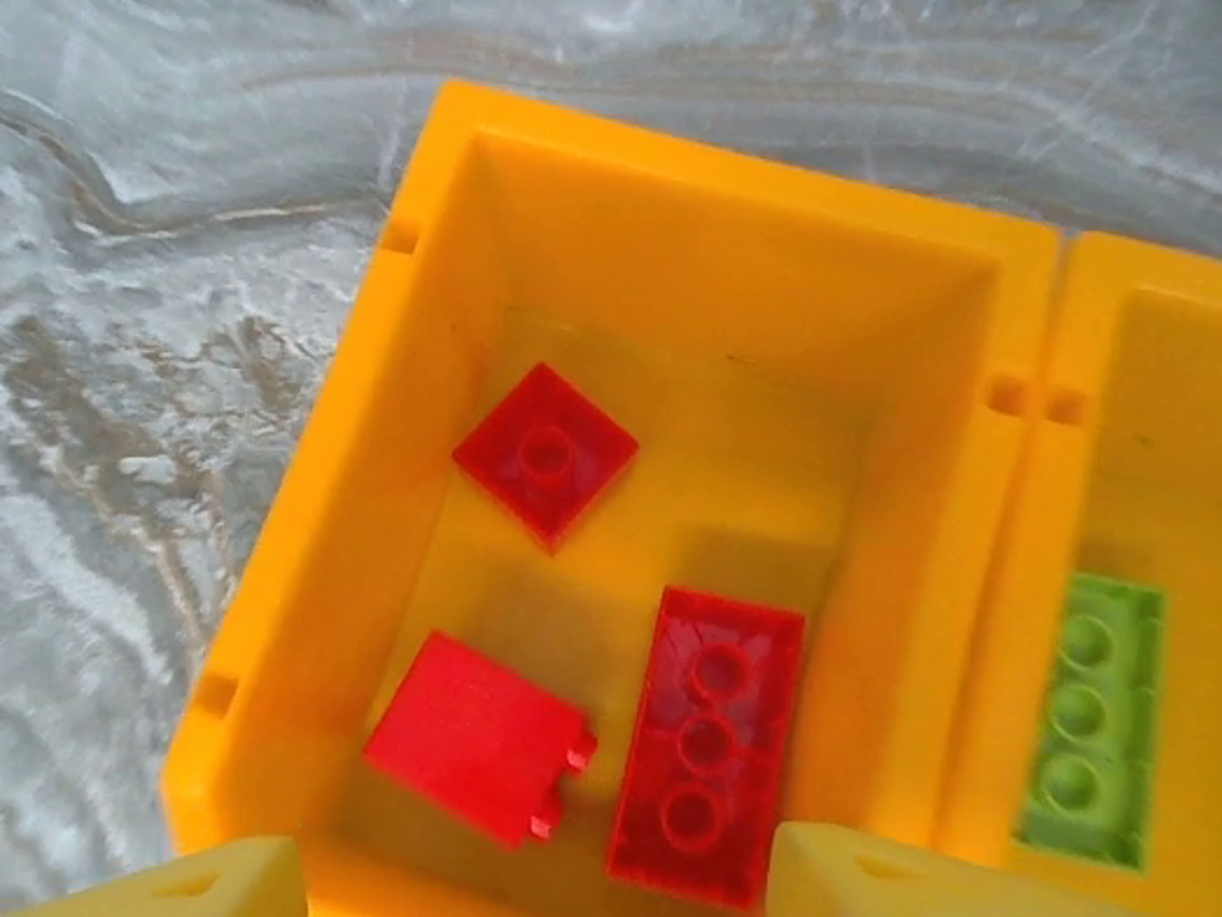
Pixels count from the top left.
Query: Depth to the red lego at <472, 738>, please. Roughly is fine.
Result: about 19 centimetres
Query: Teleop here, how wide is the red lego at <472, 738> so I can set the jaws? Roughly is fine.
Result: about 4 centimetres
